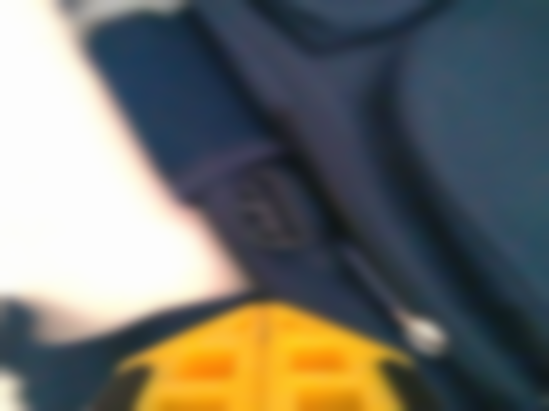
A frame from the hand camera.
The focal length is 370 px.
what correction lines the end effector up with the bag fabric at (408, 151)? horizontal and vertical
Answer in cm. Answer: 4.5 cm to the right, 3.2 cm up.
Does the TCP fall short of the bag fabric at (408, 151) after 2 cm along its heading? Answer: Yes.
